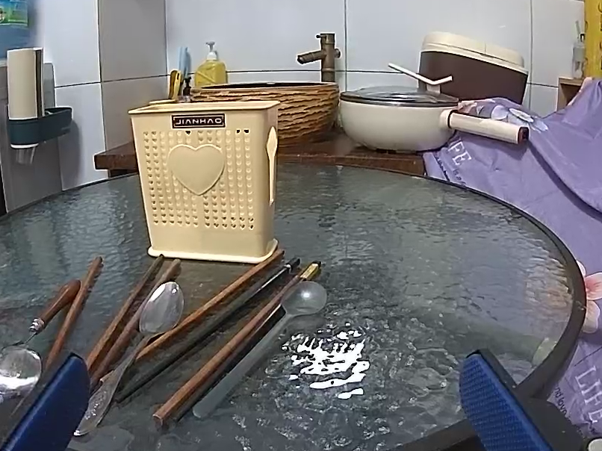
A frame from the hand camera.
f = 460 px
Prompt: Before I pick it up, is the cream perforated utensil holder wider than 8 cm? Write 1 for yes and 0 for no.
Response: 1

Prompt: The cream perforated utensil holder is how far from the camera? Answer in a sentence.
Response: The range from the camera to the cream perforated utensil holder is 43.3 cm.

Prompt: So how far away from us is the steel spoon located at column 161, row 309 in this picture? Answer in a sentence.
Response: The scene depth at the steel spoon located at column 161, row 309 is 34.1 cm.

